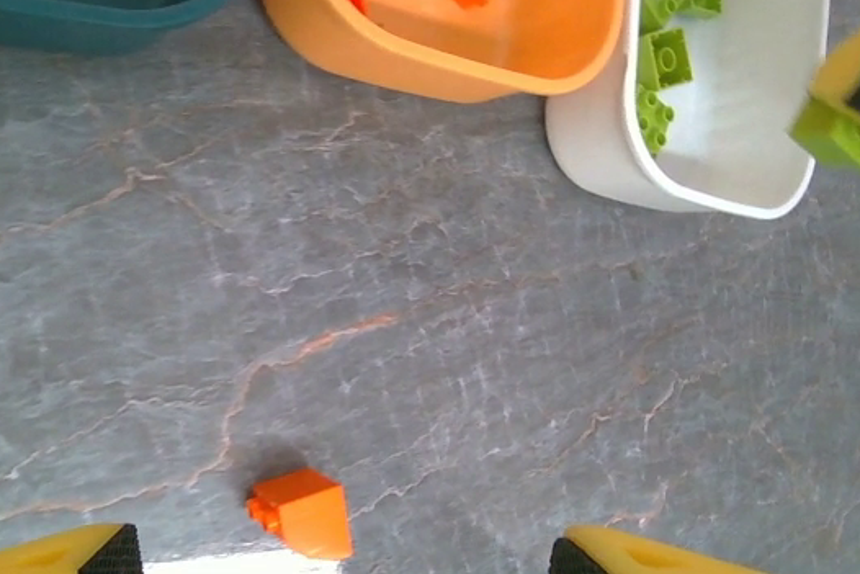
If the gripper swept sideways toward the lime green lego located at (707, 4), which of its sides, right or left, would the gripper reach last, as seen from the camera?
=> Right.
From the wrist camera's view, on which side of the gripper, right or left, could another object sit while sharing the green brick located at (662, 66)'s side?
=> Right.
